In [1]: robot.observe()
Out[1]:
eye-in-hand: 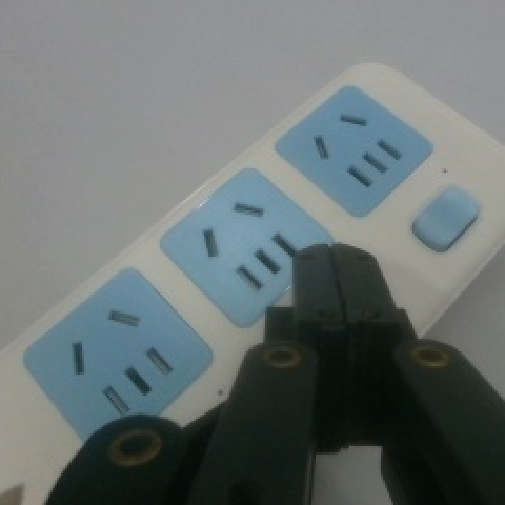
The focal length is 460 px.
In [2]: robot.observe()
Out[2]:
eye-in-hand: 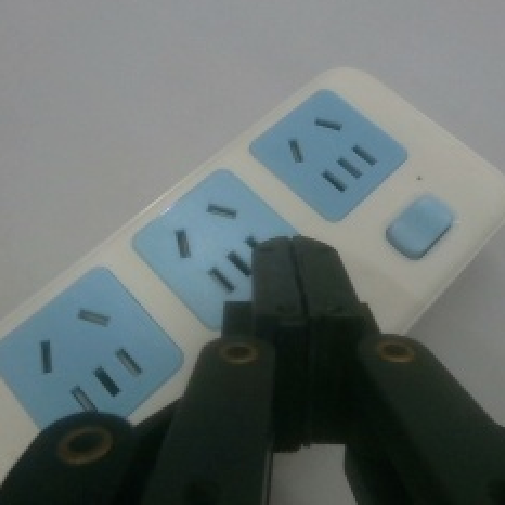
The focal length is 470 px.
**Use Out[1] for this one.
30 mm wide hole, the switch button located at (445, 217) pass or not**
yep

